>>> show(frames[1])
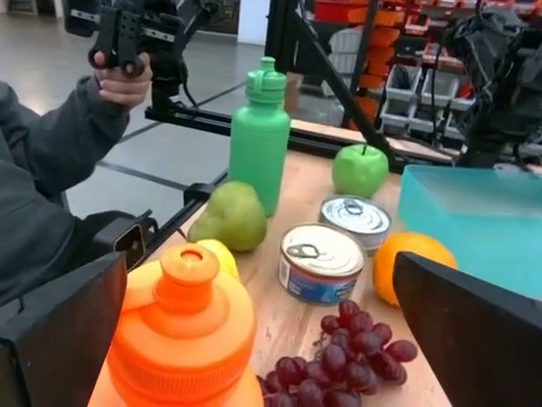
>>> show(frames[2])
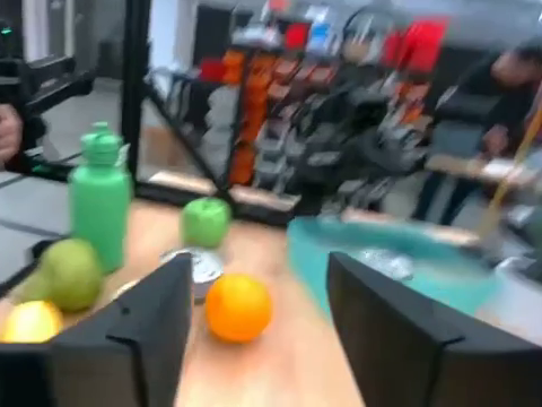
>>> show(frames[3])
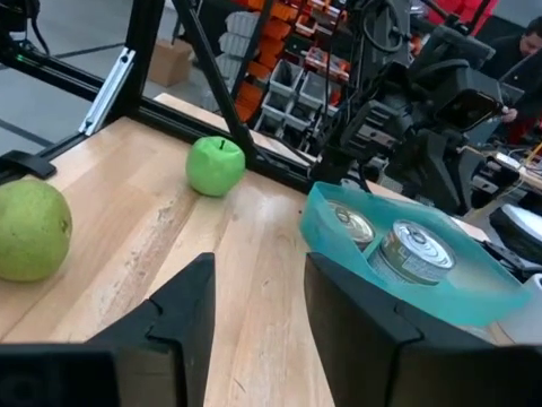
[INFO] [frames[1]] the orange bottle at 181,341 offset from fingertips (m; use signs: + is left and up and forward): (0.023, -0.022, -0.005)
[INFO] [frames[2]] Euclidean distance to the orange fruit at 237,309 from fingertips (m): 0.292
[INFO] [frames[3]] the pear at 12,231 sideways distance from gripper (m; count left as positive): 0.162
